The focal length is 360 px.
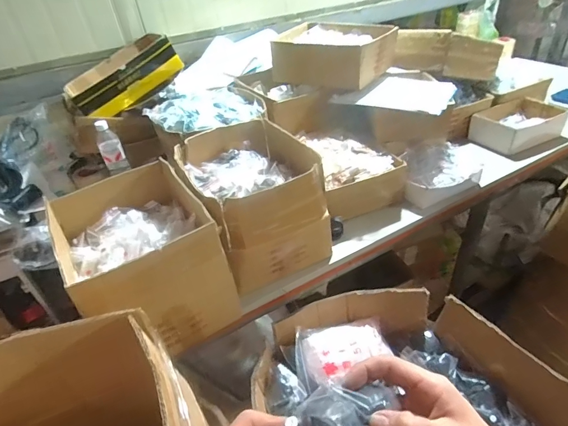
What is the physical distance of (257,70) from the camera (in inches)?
52.41

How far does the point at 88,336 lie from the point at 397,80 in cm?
110.1

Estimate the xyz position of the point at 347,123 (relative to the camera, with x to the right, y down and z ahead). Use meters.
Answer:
(0.183, -0.260, 1.047)

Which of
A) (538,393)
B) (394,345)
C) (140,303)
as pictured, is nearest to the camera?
(140,303)

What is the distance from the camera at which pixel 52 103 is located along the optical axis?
4.028 ft

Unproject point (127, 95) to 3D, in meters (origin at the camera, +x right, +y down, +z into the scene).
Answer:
(-0.481, -0.362, 1.111)

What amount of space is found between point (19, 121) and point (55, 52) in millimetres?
259

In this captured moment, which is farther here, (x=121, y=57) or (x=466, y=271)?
(x=466, y=271)

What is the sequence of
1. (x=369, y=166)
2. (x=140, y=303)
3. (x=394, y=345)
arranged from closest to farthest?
(x=140, y=303) → (x=394, y=345) → (x=369, y=166)

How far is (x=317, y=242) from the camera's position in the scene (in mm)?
791

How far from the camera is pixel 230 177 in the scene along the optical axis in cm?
83.0

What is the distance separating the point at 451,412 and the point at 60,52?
1.451 metres

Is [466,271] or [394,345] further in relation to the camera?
[466,271]

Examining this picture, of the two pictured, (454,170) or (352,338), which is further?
(454,170)

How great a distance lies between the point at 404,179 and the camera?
0.973m

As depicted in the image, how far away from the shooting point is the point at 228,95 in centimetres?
108.1

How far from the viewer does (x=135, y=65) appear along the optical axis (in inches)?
43.16

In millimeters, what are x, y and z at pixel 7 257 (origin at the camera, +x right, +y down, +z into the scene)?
(-850, 137, 1108)

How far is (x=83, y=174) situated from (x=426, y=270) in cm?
131.2

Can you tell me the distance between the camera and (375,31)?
3.805 ft

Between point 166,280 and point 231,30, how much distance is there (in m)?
1.162

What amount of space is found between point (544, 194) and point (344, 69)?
111.5 cm

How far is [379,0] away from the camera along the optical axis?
1622mm
